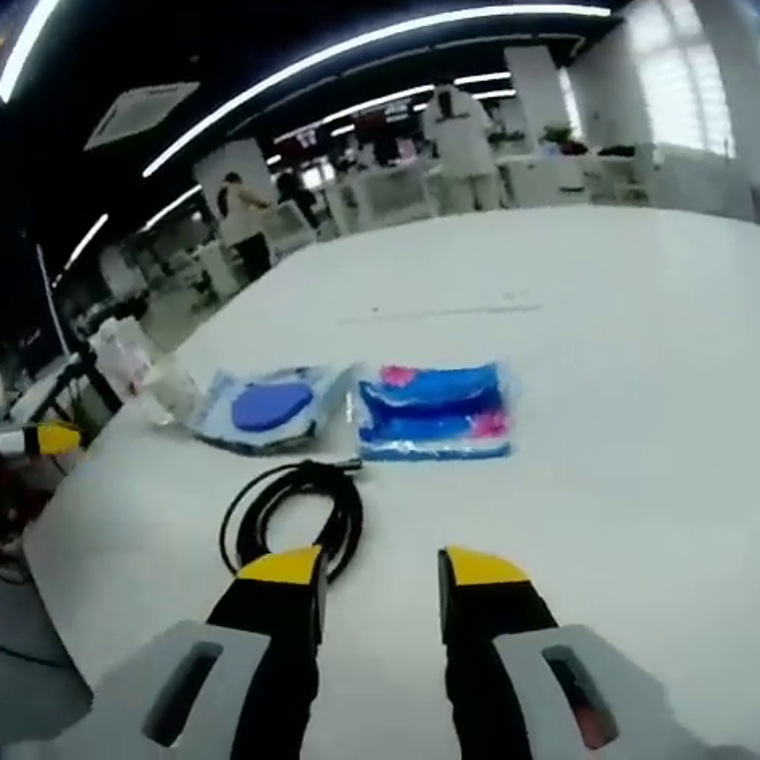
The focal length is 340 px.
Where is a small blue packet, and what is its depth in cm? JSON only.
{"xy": [420, 413], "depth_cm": 28.5}
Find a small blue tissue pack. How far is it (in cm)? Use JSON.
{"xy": [273, 412], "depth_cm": 35.1}
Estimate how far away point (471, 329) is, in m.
0.389
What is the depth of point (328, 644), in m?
0.167
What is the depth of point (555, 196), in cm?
236.1
